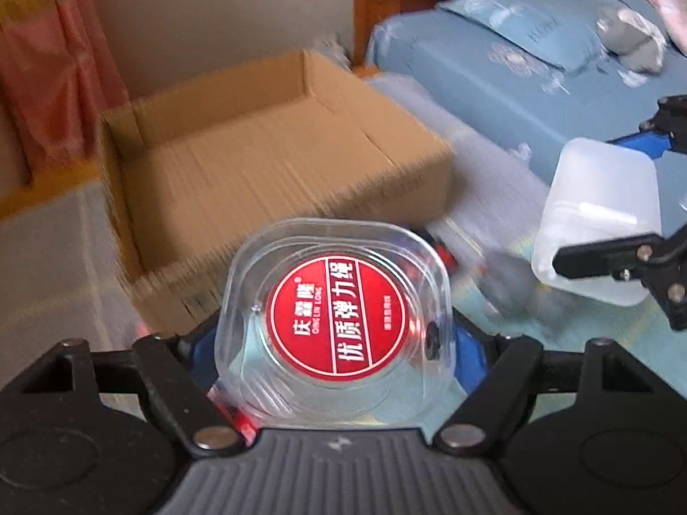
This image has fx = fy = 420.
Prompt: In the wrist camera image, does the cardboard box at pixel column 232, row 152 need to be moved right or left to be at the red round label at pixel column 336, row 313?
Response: right

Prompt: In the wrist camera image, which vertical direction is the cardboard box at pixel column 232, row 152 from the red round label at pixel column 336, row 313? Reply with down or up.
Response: up

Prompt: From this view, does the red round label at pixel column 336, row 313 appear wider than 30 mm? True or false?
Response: true

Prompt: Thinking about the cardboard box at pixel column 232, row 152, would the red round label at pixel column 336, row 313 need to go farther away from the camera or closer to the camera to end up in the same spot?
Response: farther

